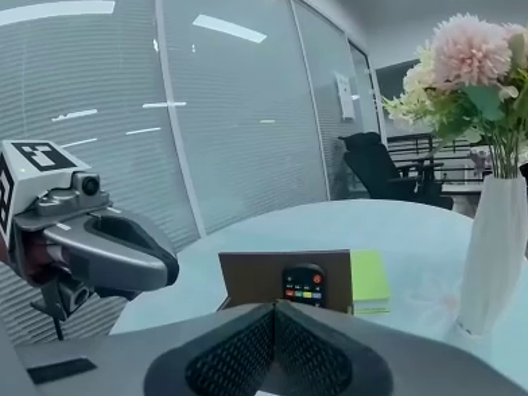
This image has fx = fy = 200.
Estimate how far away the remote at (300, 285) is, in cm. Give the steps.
Real size: about 4.4 cm
Opposite edges: (282, 285), (325, 285)
Size in pixels = 325 - 282 = 43 px
Distance = focal length * real size / size in pixels = 200 * 4.4 / 43 = 20.5 cm
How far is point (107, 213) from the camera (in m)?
0.159
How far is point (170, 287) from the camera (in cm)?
47.7
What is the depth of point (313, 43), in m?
1.500
